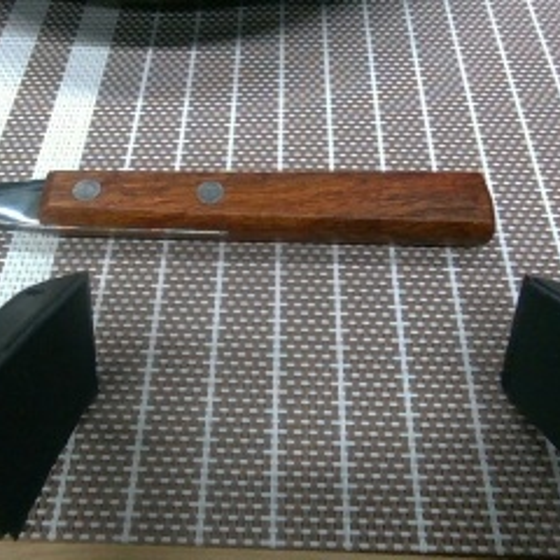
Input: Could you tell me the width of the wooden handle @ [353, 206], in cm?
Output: 1.4 centimeters
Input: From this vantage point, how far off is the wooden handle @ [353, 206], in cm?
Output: 10.7 centimeters
